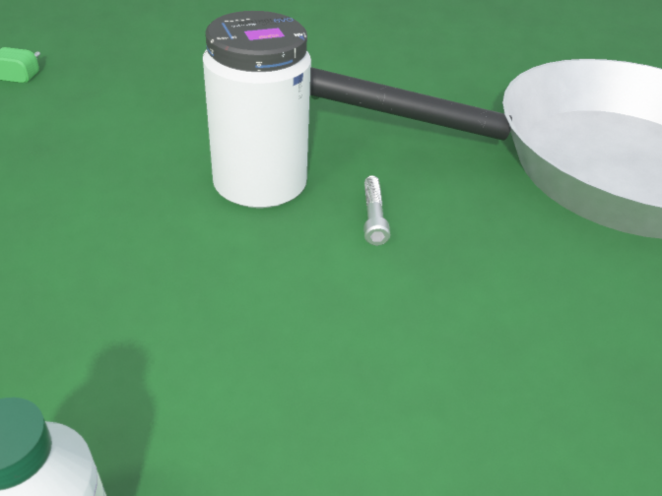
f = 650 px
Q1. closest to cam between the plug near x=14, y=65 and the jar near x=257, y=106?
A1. the jar

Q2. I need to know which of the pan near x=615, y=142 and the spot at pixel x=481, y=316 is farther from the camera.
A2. the pan near x=615, y=142

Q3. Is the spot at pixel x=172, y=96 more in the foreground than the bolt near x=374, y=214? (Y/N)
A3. N

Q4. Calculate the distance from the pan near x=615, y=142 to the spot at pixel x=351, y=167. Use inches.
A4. about 9.9 inches

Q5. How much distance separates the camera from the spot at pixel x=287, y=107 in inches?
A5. about 17.4 inches

